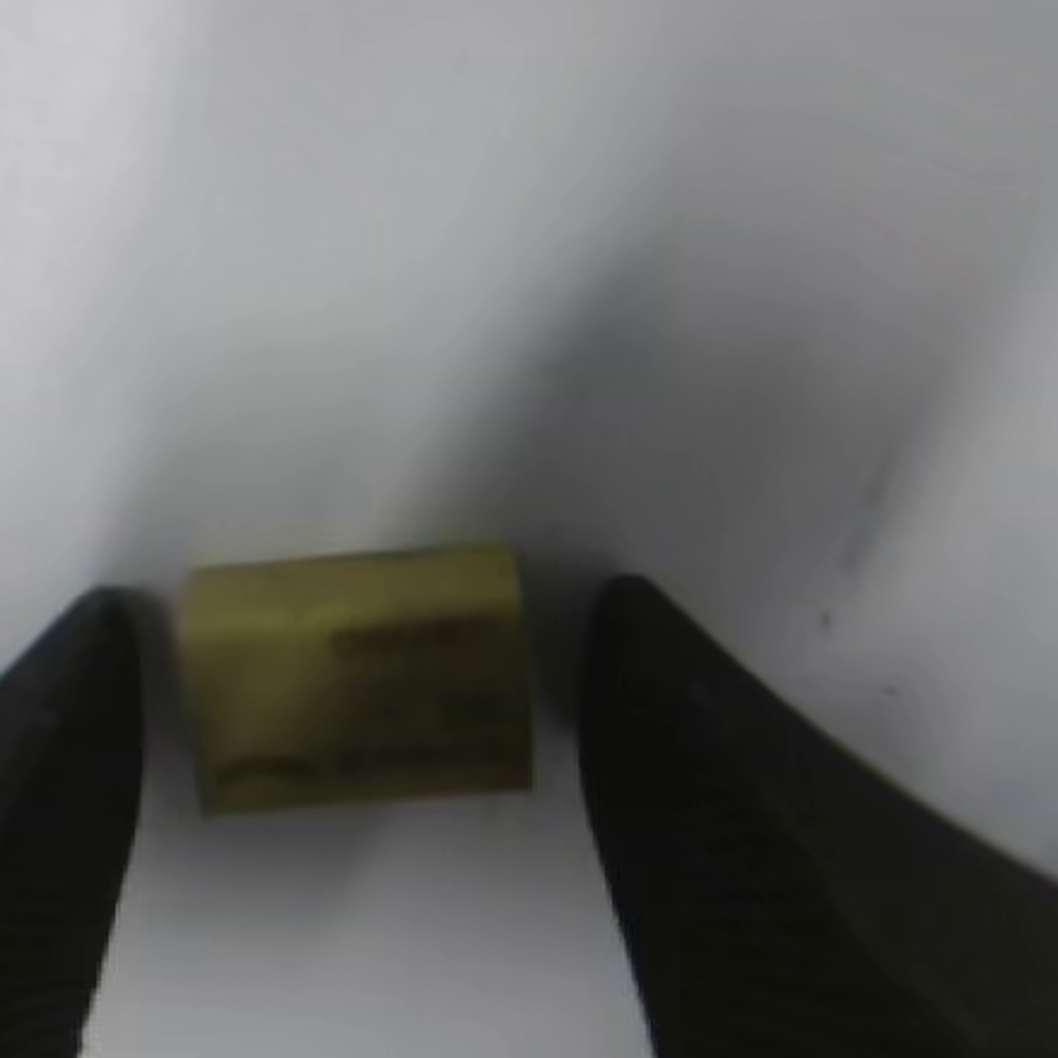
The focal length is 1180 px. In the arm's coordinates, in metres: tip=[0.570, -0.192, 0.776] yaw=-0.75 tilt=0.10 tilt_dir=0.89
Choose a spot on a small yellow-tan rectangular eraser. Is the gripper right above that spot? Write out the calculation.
Small yellow-tan rectangular eraser: pixel (360, 673)
Spot straight below the gripper: (364, 683)
Offset right in the picture ~ 0.000 m
Offset up in the picture ~ 0.008 m
Picture right, in the arm's axes = (cos(yaw), sin(yaw)) = (cos(-0.75), sin(-0.75)) = (0.732, -0.682)
Picture up, in the arm's axes = (-sin(yaw), cos(yaw)) = (0.682, 0.732)
Move = offset right * picture right + offset up * picture up = 0.000 * (0.732, -0.682) + 0.008 * (0.682, 0.732) = (0.005, 0.006) m
New position = tip + move = (0.570, -0.192) + (0.005, 0.006) = (0.575, -0.186) m
Length of the move = sqrt(0.005**2 + 0.006**2) = 0.008 m
Lined up (within 0.02 m)? 0.008 < 0.02, so yes
